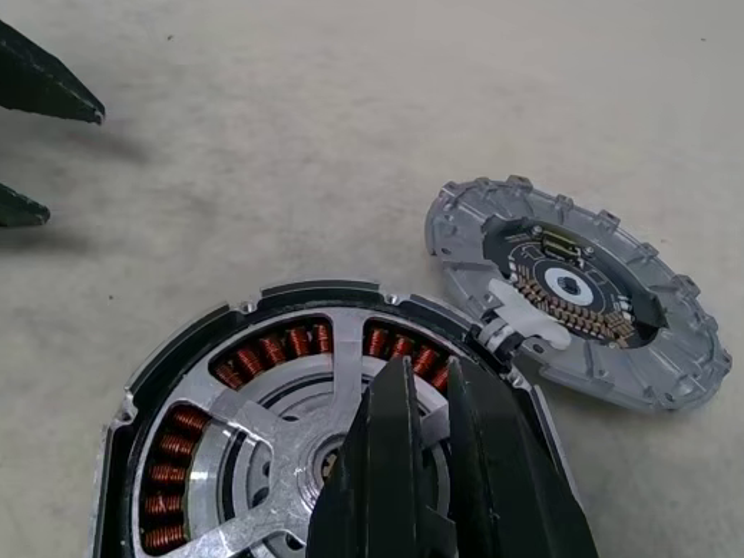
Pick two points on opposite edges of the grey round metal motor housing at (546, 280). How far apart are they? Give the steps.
True size ≈ 8.9 cm
Opposite edges: (425, 222), (729, 368)
Apparent size = sqrt((729 - 425)^2 + (368 - 222)^2) = 337 px
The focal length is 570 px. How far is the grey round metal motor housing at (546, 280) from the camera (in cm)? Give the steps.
Distance from the camera = focal length * true size / apparent size = 570 * 8.9 / 337 = 15.1 cm
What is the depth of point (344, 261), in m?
0.172
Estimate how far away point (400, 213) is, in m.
0.190
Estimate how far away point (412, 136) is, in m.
0.218
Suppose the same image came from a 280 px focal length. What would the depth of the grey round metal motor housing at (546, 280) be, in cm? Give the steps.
Distance from the camera = focal length * true size / apparent size = 280 * 8.9 / 337 = 7.4 cm
